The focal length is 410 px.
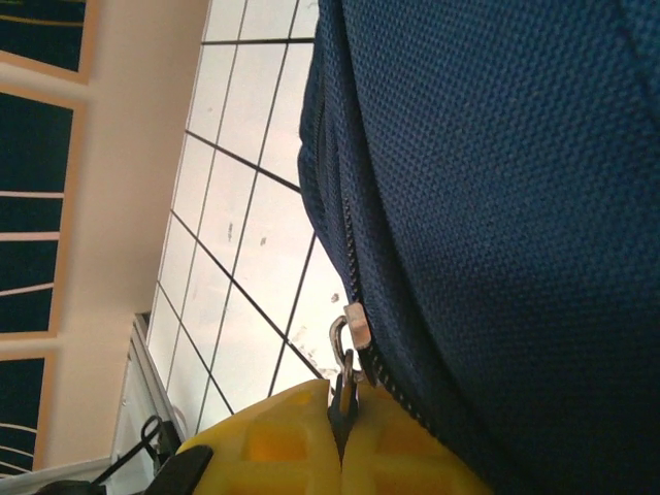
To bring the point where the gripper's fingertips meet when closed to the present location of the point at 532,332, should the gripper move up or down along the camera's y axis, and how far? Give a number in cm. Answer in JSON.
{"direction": "up", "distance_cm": 2.2}

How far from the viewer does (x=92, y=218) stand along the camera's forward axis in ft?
1.75

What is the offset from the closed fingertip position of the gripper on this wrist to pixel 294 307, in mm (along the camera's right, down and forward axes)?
(-26, 4, 187)

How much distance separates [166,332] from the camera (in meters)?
0.50

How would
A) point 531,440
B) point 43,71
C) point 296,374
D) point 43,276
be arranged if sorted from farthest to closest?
point 43,276 > point 43,71 > point 296,374 > point 531,440

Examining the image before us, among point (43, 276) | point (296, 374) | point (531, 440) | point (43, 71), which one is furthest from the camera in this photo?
point (43, 276)

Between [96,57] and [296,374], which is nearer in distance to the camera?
[296,374]

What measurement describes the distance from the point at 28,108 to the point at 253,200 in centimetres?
32.3

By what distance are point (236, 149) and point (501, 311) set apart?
1.123 feet

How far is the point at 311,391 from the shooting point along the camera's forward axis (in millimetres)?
83

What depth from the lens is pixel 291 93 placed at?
0.989 feet

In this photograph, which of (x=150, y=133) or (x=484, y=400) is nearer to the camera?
(x=484, y=400)

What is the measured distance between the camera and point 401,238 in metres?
0.07

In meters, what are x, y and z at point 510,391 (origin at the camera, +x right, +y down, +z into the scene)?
(0.029, 0.022, 0.064)

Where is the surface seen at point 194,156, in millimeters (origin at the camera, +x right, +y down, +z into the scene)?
(-152, -108, 457)

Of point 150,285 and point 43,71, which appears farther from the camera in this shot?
point 150,285

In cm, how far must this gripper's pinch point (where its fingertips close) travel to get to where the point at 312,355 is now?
17.0

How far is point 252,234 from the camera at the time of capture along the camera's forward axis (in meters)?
0.34

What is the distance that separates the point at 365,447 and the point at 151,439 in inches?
19.41

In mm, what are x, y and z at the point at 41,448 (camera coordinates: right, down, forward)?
(-445, 303, 624)

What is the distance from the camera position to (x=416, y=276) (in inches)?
2.84

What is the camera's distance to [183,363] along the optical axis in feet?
1.47

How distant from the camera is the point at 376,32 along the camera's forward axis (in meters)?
0.07

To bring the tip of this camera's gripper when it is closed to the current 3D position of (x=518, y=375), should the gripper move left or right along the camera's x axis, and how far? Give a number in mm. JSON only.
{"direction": "right", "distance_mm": 27}

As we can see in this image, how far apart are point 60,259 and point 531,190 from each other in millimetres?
610

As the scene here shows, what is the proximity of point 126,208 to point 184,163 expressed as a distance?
12.7cm
